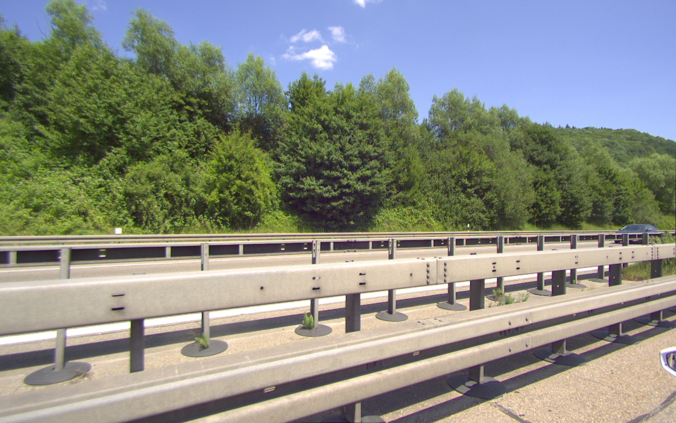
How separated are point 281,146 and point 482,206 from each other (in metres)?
20.2

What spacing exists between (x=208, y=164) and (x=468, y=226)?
2429cm

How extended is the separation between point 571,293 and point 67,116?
25.7 meters

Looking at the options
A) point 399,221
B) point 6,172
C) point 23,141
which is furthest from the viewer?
point 399,221

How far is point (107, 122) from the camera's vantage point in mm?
21196

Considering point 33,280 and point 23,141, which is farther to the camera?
point 23,141

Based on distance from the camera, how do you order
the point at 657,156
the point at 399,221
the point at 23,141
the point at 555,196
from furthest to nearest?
the point at 657,156, the point at 555,196, the point at 399,221, the point at 23,141

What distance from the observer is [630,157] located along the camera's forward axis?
66395mm

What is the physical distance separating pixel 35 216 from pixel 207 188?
883 centimetres

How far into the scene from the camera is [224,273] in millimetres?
9174

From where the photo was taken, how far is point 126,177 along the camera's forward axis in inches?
835

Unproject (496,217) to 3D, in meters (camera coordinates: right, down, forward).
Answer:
(16.06, 0.36, 35.71)

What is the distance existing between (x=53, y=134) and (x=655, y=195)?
288ft

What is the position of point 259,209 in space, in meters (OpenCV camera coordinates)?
(-5.70, -0.32, 24.35)

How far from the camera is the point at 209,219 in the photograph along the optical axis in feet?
72.8

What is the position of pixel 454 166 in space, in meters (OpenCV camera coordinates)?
(11.90, -4.83, 36.41)

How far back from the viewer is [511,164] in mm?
36956

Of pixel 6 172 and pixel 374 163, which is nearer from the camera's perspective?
pixel 6 172

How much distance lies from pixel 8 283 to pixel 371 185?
21516mm

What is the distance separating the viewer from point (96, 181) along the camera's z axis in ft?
68.4

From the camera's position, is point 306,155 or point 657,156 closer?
point 306,155

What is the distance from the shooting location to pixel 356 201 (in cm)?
2680

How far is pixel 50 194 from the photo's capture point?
18.7m
